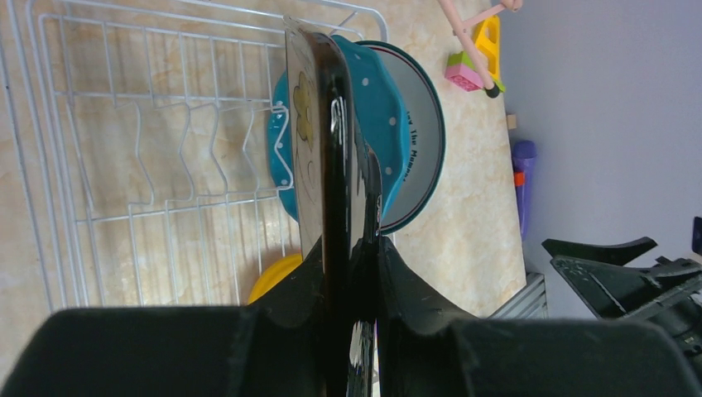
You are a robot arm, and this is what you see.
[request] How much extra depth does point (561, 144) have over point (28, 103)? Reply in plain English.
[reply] Compared with point (28, 103), point (561, 144) is farther from the lens by 15.9 inches.
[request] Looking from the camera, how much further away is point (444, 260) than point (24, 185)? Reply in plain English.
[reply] Point (444, 260) is more remote from the camera than point (24, 185) by 12.9 inches.
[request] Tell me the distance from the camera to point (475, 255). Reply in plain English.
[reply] Point (475, 255) has a depth from the camera of 26.8 inches.
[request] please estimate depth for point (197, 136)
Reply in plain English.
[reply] The distance from the camera to point (197, 136) comes out to 15.1 inches.
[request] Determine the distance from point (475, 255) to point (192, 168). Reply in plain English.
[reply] Taking depth into account, point (475, 255) and point (192, 168) are 20.5 inches apart.
